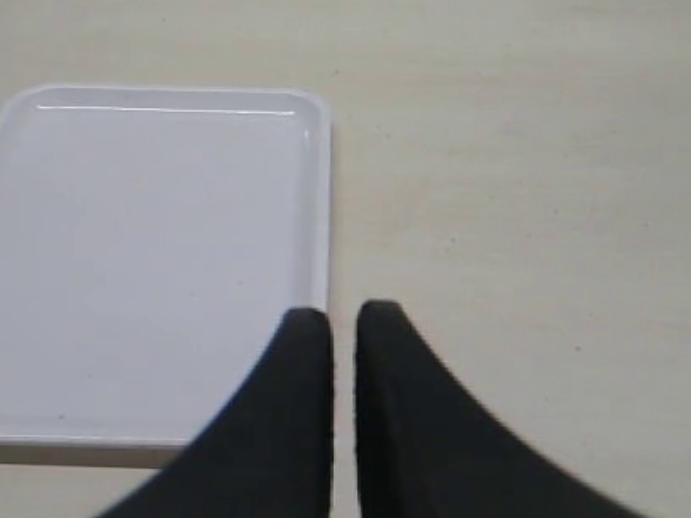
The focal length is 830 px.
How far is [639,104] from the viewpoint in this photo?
0.547m

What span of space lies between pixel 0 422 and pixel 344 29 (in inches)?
15.29

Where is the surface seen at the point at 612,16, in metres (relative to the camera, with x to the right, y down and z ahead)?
(0.208, -0.190, 0.649)

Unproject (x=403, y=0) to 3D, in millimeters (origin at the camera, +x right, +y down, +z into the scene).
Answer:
(47, -207, 656)

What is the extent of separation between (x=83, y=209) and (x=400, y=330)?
36.4cm

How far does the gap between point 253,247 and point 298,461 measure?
349mm

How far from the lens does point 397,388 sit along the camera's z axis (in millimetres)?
92

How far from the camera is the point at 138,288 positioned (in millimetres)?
397

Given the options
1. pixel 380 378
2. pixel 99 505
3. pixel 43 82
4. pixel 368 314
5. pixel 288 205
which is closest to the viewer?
pixel 380 378

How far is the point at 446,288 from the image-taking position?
0.408 m

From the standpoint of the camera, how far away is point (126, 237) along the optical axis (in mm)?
422

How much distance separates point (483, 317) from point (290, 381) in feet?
1.023

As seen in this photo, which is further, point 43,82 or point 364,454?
point 43,82

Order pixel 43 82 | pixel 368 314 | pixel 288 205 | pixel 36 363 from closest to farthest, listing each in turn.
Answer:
pixel 368 314 < pixel 36 363 < pixel 288 205 < pixel 43 82

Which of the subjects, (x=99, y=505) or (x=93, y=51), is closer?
(x=99, y=505)

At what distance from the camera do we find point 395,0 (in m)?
0.656

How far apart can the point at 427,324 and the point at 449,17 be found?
0.332 meters

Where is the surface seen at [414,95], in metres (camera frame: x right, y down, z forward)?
(0.045, -0.108, 0.545)

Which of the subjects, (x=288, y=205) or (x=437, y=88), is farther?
(x=437, y=88)

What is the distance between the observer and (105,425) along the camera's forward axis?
0.339 metres

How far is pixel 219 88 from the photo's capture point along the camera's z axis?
1.682 ft

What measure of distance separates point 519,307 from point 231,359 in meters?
0.137

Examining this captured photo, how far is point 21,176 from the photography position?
456 mm
